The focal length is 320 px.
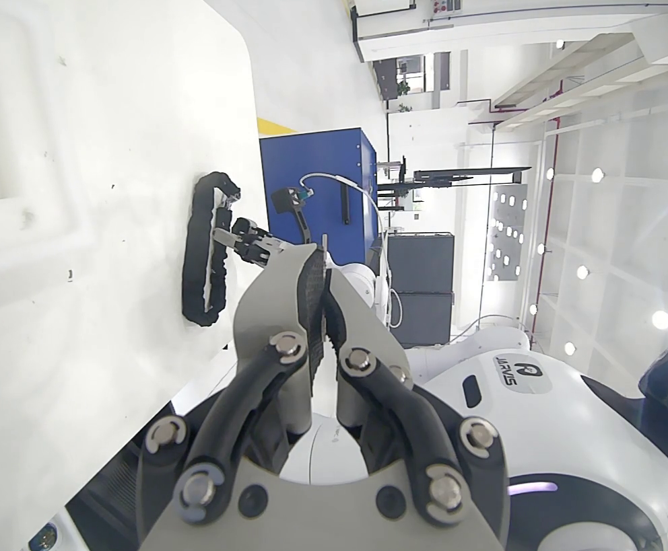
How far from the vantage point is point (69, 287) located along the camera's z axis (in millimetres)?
300

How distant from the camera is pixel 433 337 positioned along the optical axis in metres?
4.207

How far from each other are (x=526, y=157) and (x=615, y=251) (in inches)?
115.99

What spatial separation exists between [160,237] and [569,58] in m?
7.290

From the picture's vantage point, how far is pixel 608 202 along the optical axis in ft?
16.697

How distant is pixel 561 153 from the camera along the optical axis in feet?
20.499

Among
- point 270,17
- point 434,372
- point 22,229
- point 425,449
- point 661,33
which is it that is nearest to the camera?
point 425,449

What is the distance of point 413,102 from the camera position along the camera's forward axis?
6.904 metres

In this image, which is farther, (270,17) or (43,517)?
(270,17)

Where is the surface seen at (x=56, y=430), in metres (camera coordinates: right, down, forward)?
(-0.262, 0.147, 0.282)

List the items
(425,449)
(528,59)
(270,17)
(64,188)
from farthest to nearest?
(528,59)
(270,17)
(64,188)
(425,449)

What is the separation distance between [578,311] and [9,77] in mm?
7126

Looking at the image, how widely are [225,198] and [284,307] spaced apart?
49.3 cm

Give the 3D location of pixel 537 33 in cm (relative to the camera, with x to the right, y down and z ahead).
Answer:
(296.5, -352.1, 447.7)

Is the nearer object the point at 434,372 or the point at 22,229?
the point at 22,229

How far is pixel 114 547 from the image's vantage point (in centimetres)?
65.7

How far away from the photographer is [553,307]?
6256mm

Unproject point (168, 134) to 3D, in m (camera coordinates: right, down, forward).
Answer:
(-0.234, -0.199, 0.438)

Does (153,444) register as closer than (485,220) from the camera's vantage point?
Yes

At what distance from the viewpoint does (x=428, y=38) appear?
4828mm

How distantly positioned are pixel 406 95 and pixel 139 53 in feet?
24.728

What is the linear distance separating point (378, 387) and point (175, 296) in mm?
444

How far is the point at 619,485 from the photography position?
30.1 cm
